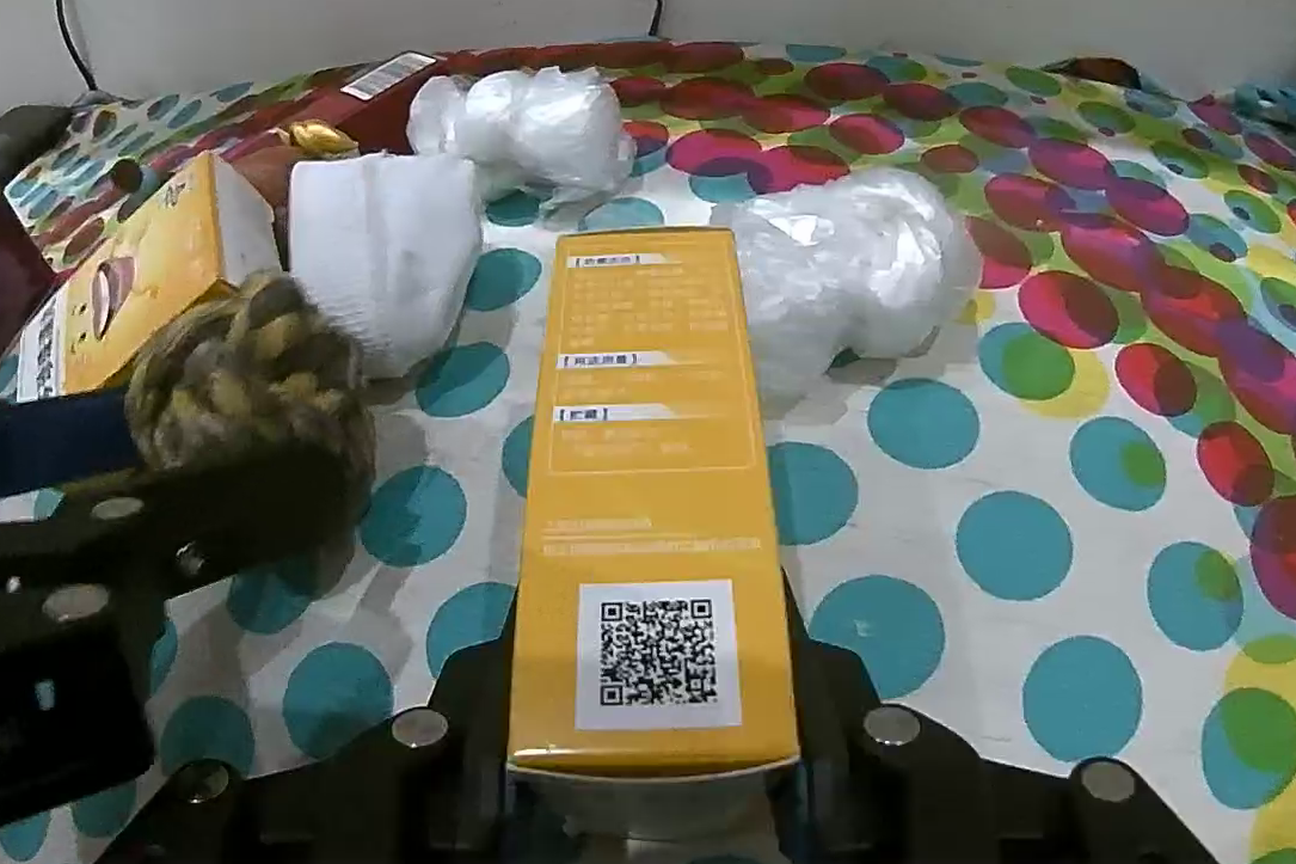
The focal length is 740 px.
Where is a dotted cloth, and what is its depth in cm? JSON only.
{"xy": [1198, 508], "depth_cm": 12.6}
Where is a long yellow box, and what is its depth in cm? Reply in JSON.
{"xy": [653, 637], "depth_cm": 7.7}
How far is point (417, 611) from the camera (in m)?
0.14
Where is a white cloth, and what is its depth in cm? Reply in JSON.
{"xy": [382, 233], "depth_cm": 15.7}
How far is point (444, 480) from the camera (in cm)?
15.7
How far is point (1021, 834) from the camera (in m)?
0.06
